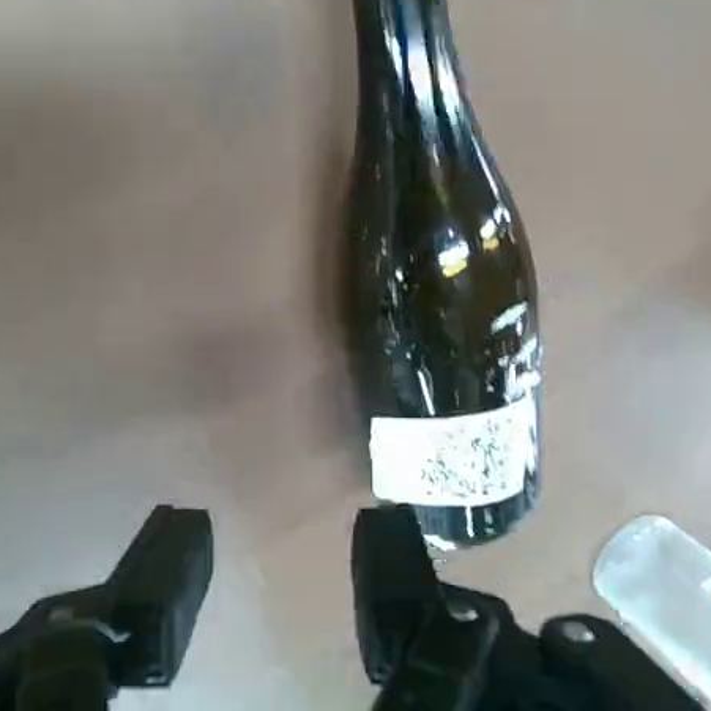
Prompt: Check the length of the white label near (469, 459). Roughly is fine.
Response: 74 millimetres

Prompt: Tell me the distance between the camera and the bottle near (440, 286). Roughly is fine.
Response: 227 millimetres

